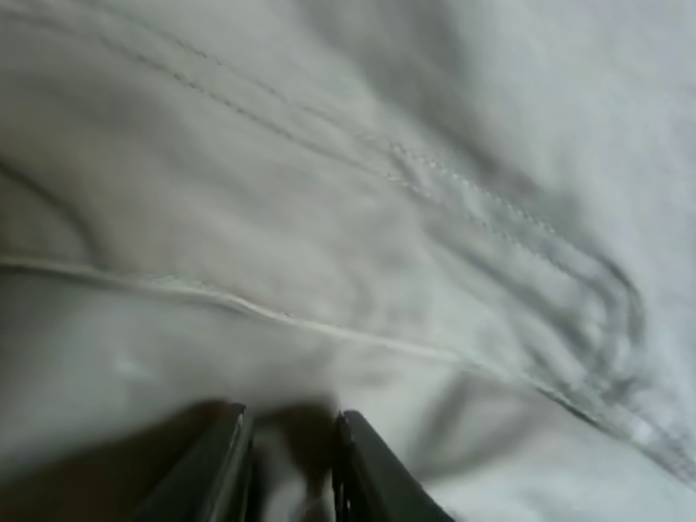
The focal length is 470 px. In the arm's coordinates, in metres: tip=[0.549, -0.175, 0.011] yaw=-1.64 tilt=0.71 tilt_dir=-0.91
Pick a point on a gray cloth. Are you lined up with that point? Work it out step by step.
Gray cloth: pixel (309, 274)
Where the gripper would land if lowered straight down: (283, 424)
Gap right in the picture ≈ 0.005 m
Gap up in the picture ≈ 0.031 m
Picture right, in the arm's axes = (cos(yaw), sin(yaw)) = (cos(-1.64), sin(-1.64)) = (-0.069, -0.998)
Picture up, in the arm's axes = (-sin(yaw), cos(yaw)) = (0.998, -0.069)
Move = gap right * picture right + gap up * picture up = 0.005 * (-0.069, -0.998) + 0.031 * (0.998, -0.069) = (0.031, -0.007) m
New position = tip + move = (0.549, -0.175) + (0.031, -0.007) = (0.580, -0.182) m
Length of the move = sqrt(0.031^2 + (-0.007)^2) = 0.032 m
Lined up (within 0.02 m)? 0.032 >= 0.02, so no
